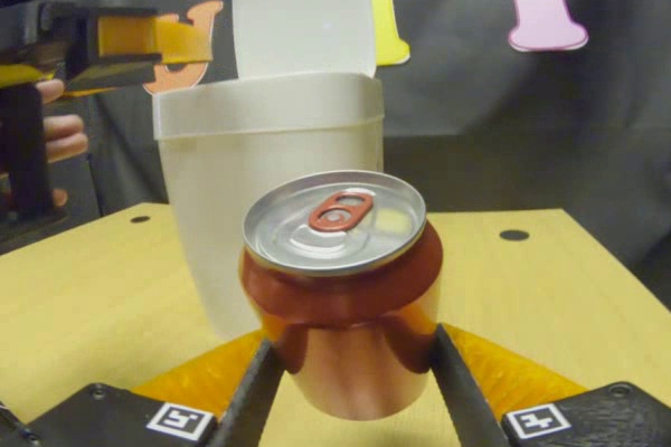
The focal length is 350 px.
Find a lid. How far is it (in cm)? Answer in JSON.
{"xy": [336, 221], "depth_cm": 9.6}
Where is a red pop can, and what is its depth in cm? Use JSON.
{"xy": [340, 266], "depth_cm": 8.1}
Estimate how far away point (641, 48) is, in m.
0.513
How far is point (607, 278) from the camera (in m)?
0.376
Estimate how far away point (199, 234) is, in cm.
31.1
